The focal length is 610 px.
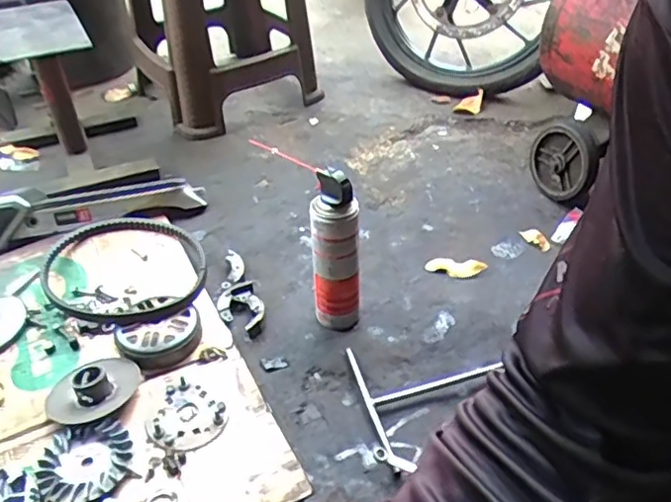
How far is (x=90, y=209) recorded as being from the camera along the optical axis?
1079mm

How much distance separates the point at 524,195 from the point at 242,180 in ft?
1.751

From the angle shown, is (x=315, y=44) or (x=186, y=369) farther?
(x=315, y=44)

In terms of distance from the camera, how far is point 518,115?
133.8cm

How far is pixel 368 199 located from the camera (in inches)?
44.63

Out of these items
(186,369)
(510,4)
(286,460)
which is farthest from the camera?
(510,4)

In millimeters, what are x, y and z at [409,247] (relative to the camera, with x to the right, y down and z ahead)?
(126, -6, 1046)

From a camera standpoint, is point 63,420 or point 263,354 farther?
point 263,354

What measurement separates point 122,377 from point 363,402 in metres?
0.321

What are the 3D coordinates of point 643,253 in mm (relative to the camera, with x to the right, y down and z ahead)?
(142, 1, 283)

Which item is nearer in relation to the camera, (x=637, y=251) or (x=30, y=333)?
(x=637, y=251)

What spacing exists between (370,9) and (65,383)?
1.022 metres

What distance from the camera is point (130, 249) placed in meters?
1.042

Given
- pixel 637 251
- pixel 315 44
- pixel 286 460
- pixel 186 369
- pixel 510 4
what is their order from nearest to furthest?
pixel 637 251
pixel 286 460
pixel 186 369
pixel 510 4
pixel 315 44

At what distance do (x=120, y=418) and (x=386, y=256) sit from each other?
48.3 centimetres

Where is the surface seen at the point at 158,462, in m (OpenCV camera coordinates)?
(-0.210, 0.252, 0.727)

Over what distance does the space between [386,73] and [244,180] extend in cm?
49.1

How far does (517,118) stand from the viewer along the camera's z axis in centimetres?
133.0

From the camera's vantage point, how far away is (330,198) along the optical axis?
0.775 m

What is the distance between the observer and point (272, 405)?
2.662 ft

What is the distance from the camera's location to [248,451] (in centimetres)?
74.3

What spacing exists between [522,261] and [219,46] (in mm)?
924

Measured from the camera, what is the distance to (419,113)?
1.359 meters
